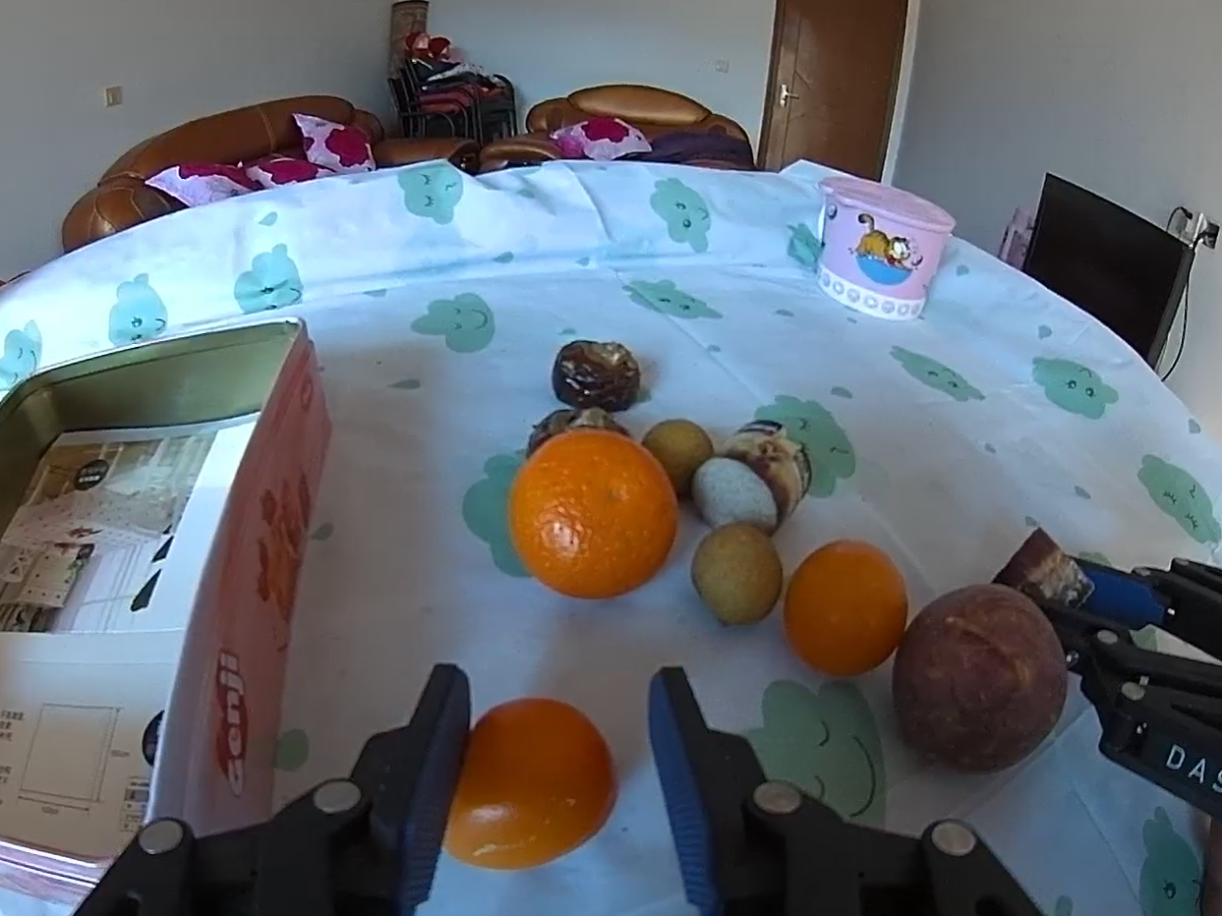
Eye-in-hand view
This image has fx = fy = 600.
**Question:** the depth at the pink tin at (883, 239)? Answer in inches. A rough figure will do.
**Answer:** I'd say 13 in.

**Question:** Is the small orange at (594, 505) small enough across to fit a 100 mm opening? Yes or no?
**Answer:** Yes.

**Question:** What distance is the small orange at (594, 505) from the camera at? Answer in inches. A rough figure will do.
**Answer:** It's 6 in away.

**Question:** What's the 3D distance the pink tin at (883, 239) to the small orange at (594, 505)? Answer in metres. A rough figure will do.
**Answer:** Roughly 0.32 m in a straight line.

